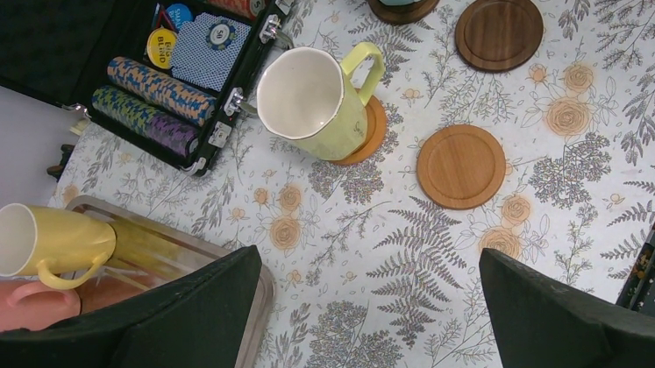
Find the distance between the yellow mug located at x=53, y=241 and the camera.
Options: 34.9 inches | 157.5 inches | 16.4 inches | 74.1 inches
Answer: 16.4 inches
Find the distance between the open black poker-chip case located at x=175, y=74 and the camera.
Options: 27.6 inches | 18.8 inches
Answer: 18.8 inches
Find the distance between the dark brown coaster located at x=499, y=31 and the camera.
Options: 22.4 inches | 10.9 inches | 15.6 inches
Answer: 15.6 inches
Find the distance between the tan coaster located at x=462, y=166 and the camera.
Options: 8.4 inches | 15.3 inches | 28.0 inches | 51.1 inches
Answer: 15.3 inches
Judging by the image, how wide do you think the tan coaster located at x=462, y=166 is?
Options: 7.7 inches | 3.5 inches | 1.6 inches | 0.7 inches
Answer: 3.5 inches
